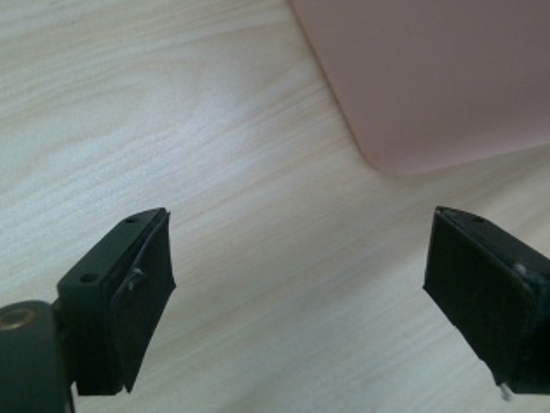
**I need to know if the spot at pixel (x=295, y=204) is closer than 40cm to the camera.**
yep

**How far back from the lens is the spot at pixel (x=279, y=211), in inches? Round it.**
7in

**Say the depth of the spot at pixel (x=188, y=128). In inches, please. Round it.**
7in

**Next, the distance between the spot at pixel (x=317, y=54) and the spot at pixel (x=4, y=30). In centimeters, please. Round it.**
14cm

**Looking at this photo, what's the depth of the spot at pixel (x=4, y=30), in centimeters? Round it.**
15cm

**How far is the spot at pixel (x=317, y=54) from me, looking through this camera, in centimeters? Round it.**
19cm

